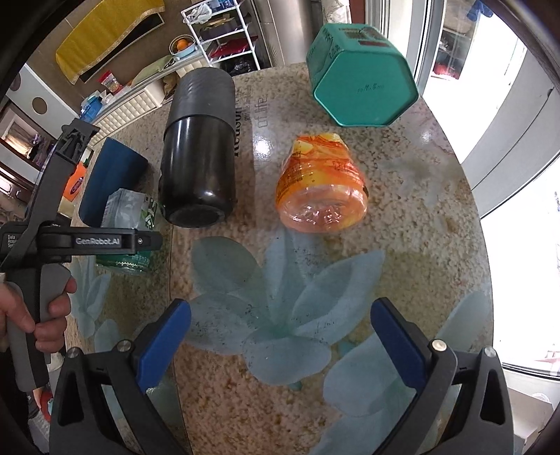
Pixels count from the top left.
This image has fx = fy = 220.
Measuring horizontal pixel position from the image's left edge, is the orange plastic cup at [320, 186] nearer to that edge than the black flask? no
In the camera image, is it false that the orange plastic cup at [320, 186] isn't on the black flask's right? yes
Is it false that the blue cup at [112, 179] is closer to the camera than the orange plastic cup at [320, 186]? yes
